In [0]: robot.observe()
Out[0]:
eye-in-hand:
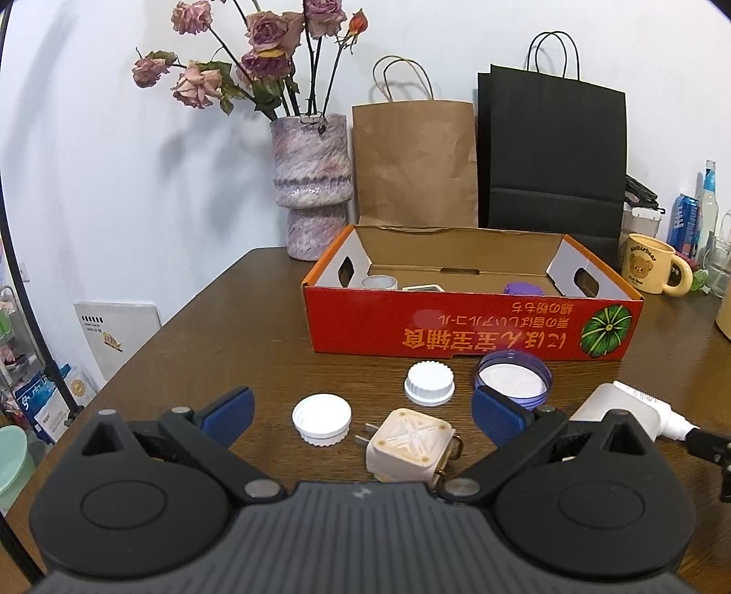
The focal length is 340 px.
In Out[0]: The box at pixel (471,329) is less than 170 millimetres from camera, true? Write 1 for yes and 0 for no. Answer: 0
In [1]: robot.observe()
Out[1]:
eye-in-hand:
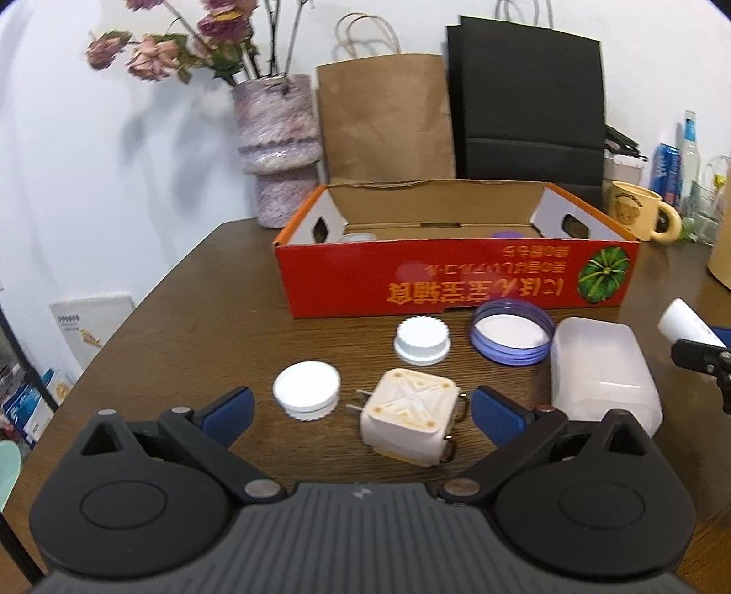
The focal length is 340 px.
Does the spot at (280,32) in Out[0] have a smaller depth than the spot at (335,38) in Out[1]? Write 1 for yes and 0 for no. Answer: 1
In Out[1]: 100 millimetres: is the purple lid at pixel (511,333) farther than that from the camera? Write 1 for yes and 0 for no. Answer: 1
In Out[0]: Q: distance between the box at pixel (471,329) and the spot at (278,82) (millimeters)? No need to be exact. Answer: 421
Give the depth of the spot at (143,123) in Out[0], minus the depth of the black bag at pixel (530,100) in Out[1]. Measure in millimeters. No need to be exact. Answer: 179
